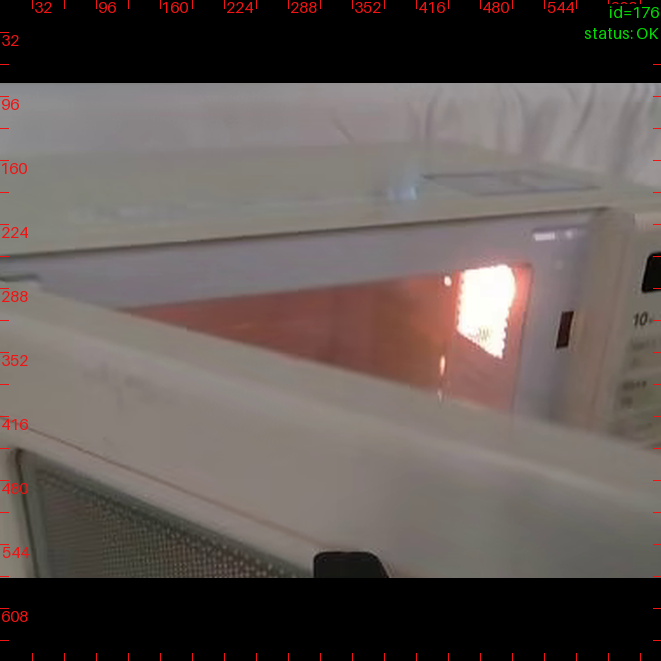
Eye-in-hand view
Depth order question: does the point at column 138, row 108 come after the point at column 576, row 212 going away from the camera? yes
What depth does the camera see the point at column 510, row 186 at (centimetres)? That's 42.9 cm.
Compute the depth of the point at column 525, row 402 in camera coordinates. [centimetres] I'd say 39.0 cm.
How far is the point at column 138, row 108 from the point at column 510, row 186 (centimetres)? 33.4 cm
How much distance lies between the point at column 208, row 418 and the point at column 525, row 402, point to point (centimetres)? That's roughly 25.3 cm.
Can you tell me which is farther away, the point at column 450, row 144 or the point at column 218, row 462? The point at column 450, row 144 is deeper.
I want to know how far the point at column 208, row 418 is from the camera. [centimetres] That's 18.1 cm.
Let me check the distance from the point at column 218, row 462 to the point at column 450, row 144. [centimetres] I get 51.6 cm.
